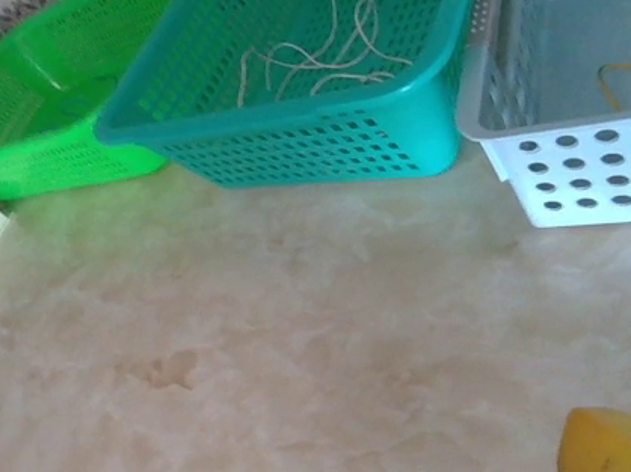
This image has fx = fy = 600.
[request] Between the spot at pixel <527, 145> and the spot at pixel <104, 327>, how much farther out is the latter? Answer in a sentence.
[reply] With the spot at pixel <527, 145> set to zero depth, the spot at pixel <104, 327> sits at 18.1 centimetres.
[request] Check if the spot at pixel <32, 447> is closer to camera than the spot at pixel <409, 364>.
[reply] No.
[request] What's the camera's distance to the spot at pixel <189, 70>? Answer in a sentence.
[reply] The camera's distance to the spot at pixel <189, 70> comes out to 46.1 centimetres.
[request] How far are the spot at pixel <104, 327> and the spot at pixel <293, 30> from each other? Answer in a sentence.
[reply] The distance from the spot at pixel <104, 327> to the spot at pixel <293, 30> is 31.2 centimetres.
[request] Depth reading at the spot at pixel <293, 30>? Answer in a sentence.
[reply] Seen from the camera, the spot at pixel <293, 30> lies at a depth of 54.4 centimetres.
[request] Could you estimate how far the spot at pixel <233, 166> is from the camera? Tell me briefly.
[reply] The depth of the spot at pixel <233, 166> is 41.1 centimetres.
